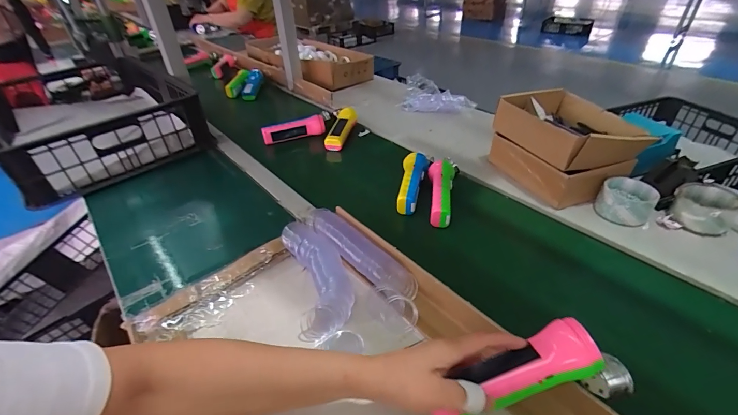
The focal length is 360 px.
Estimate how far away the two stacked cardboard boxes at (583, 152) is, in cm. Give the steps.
Edge pixels: (497, 104), (629, 174)
Real size ≈ 29.6 cm
Apparent size = √((629 − 497)² + (174 − 104)²) = 149 px
Depth = focal length × real size / apparent size = 360 × 29.6 / 149 = 71.5 cm
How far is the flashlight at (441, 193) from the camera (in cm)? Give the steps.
Edge pixels: (444, 159), (434, 227)
Real size ≈ 13.0 cm
Apparent size = √((444 − 434)² + (227 − 159)²) = 69 px
Depth = focal length × real size / apparent size = 360 × 13.0 / 69 = 67.8 cm
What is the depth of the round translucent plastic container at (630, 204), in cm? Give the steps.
Edge pixels: (600, 188), (652, 212)
Real size ≈ 10.2 cm
Apparent size = √((652 − 600)² + (212 − 188)²) = 57 px
Depth = focal length × real size / apparent size = 360 × 10.2 / 57 = 64.4 cm
